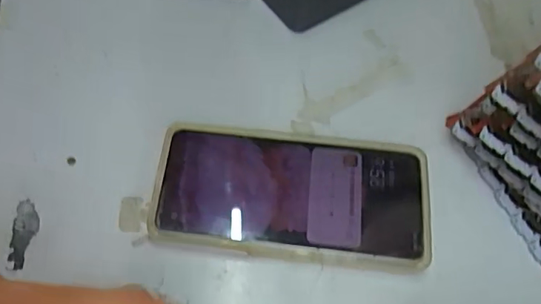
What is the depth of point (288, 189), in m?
0.30
